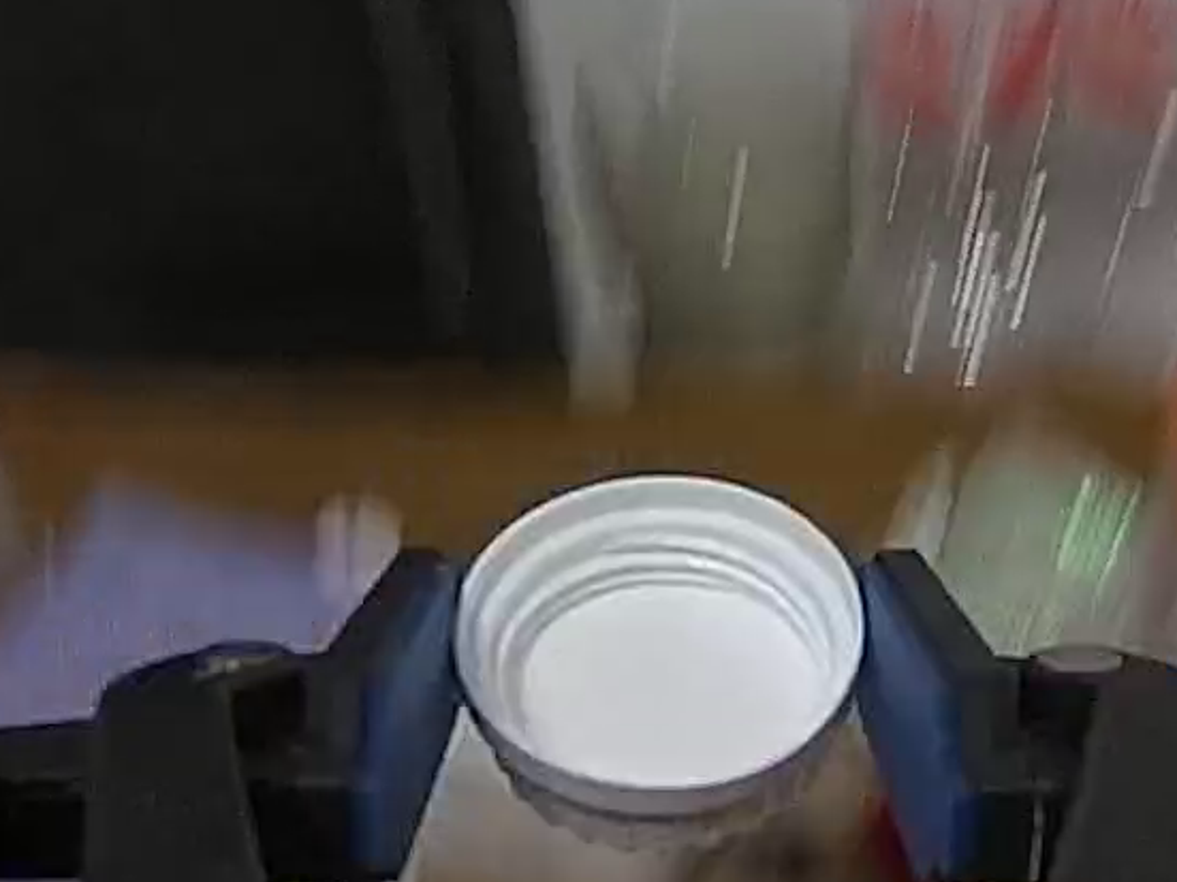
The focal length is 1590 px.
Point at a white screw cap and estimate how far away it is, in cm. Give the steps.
Pixel: (654, 648)
Opposite edges: (660, 475), (660, 840)
Apparent size = 840 - 475 = 365 px
True size ≈ 3.2 cm
Distance from the camera = focal length · true size / apparent size = 1590 · 3.2 / 365 = 13.9 cm
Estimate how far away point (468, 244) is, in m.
0.46
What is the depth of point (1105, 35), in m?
0.44
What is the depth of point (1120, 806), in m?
0.08
